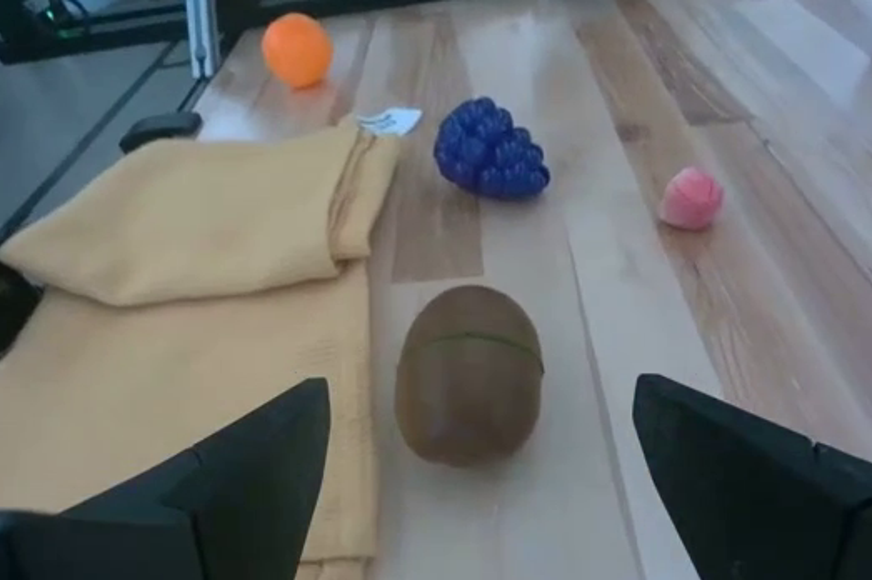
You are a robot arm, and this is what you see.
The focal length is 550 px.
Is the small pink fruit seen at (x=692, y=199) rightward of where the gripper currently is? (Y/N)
Y
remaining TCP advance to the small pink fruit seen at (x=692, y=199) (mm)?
159
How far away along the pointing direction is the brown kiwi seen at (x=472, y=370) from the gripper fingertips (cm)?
5.9
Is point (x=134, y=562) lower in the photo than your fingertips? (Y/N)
Y
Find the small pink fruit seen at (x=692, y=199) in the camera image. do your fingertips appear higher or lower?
lower
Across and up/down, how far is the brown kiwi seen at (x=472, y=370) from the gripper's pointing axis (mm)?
right by 2, down by 25
